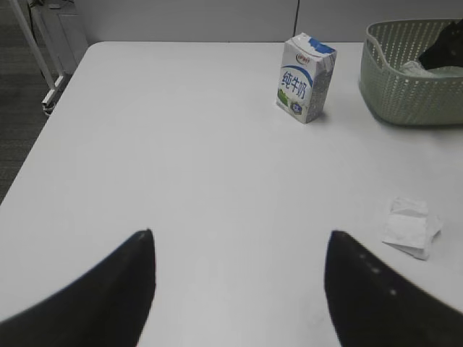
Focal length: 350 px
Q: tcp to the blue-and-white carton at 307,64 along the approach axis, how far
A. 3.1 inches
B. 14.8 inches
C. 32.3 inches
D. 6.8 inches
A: B
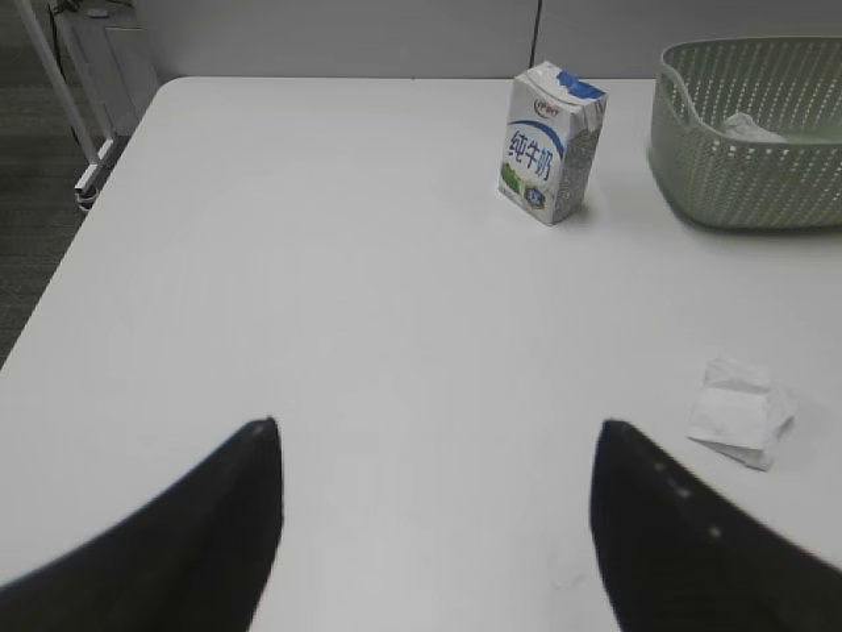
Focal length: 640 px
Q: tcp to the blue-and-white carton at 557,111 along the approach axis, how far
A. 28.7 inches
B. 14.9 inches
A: B
